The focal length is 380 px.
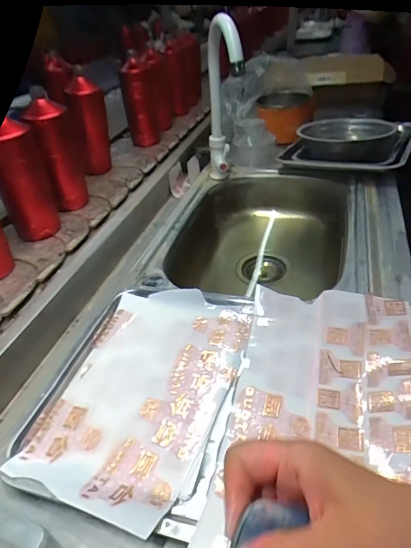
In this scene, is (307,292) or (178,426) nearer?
(178,426)

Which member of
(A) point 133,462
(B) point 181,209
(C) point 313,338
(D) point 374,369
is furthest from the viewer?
(B) point 181,209

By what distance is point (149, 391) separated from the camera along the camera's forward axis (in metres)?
0.427

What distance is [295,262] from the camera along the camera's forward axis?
0.809 m

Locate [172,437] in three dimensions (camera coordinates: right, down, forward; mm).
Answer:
(-33, 163, 382)

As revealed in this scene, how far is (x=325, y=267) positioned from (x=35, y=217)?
57.1 centimetres

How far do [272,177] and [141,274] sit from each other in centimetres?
45.3

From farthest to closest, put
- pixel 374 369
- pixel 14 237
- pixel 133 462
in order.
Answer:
pixel 14 237
pixel 374 369
pixel 133 462

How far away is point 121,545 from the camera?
31.7cm

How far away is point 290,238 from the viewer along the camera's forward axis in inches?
31.53

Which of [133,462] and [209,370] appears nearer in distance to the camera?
[133,462]

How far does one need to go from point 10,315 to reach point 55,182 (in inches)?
11.47

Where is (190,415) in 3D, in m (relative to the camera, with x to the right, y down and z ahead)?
(-0.016, 0.148, 0.399)

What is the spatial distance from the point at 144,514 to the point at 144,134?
3.019 feet

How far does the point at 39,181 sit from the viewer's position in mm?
659

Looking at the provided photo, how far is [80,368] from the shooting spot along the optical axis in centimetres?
46.2

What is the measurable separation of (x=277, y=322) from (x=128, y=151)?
71.7 cm

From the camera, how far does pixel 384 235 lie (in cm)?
63.8

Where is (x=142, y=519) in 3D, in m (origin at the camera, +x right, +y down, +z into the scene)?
(-0.052, 0.201, 0.313)

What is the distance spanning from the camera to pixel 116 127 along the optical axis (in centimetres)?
143.0

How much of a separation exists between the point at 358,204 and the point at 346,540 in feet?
2.066

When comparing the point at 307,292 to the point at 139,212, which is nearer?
the point at 139,212

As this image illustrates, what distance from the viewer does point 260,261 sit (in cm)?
75.1
